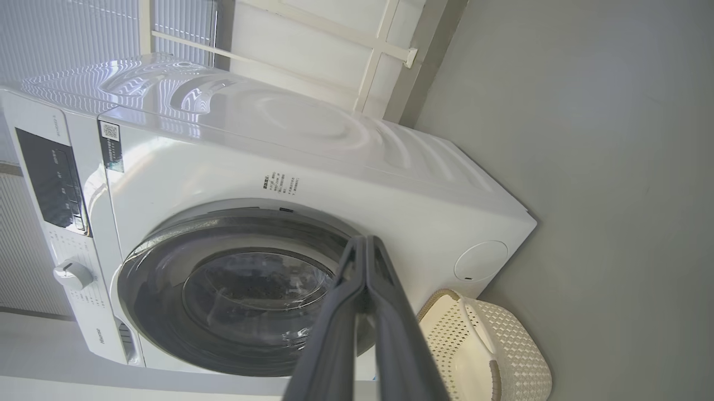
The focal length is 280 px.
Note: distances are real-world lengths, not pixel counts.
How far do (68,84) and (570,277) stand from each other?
2.539 ft

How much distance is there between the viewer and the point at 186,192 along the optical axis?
1.217ft

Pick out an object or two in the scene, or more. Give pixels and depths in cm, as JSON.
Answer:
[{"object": "knob", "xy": [72, 274], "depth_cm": 40.5}]

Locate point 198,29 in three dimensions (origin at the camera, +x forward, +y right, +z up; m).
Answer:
(0.962, -0.572, 0.619)

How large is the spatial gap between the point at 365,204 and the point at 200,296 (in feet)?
1.165

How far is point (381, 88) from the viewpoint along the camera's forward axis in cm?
115.6

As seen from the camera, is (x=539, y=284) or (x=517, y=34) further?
(x=517, y=34)

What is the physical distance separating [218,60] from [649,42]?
1195 mm

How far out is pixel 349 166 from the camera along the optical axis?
1.337 feet

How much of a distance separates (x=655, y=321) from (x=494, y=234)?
225 millimetres

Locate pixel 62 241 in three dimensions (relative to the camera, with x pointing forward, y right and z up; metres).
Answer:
(0.385, -0.439, -0.062)

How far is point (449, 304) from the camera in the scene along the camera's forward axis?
56.7 centimetres

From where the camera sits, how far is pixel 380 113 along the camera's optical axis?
1217 mm

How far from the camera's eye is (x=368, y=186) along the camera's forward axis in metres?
0.396

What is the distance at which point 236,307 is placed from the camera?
549 mm

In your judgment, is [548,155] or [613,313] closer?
[613,313]

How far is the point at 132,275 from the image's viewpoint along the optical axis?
0.374 meters

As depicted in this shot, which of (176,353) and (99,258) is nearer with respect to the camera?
(99,258)
